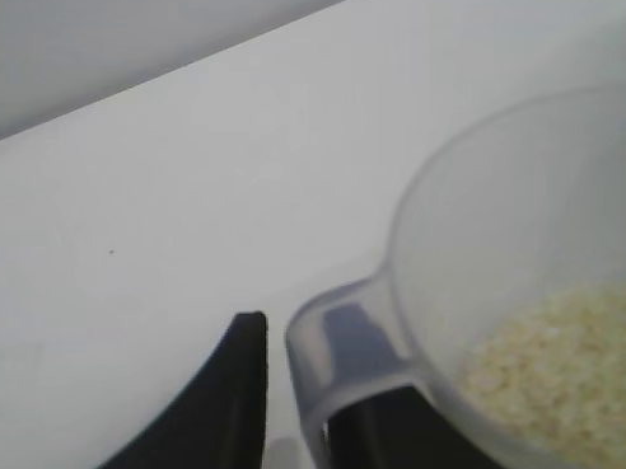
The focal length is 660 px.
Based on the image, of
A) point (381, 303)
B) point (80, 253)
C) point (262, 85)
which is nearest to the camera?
point (381, 303)

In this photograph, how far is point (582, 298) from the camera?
17.4 centimetres

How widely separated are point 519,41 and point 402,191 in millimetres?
92

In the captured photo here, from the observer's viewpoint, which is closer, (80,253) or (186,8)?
(80,253)

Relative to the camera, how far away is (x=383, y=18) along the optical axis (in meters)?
0.296

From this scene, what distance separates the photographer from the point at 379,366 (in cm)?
9.9

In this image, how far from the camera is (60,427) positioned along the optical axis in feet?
0.583

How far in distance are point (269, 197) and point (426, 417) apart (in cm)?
14.7

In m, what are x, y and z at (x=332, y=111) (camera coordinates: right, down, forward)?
(0.008, -0.048, 0.253)

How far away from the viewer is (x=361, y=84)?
0.857ft

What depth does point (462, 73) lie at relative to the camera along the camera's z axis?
0.252 m

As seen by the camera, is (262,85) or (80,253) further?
(262,85)

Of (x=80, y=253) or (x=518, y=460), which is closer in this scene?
(x=518, y=460)

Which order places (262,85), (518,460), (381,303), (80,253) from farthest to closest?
(262,85) > (80,253) > (381,303) > (518,460)

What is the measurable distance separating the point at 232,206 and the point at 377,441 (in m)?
0.155

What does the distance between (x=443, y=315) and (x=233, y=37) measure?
7.90 inches

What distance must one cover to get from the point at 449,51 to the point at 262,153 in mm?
88

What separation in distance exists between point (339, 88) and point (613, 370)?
0.152m

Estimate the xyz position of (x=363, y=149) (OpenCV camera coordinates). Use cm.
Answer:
(1.8, -3.0, 23.2)

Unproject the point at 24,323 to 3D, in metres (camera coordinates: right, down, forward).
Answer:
(-0.091, 0.028, 0.208)

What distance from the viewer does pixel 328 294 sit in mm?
189

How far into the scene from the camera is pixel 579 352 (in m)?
0.163

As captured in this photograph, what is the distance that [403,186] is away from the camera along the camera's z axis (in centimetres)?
21.5
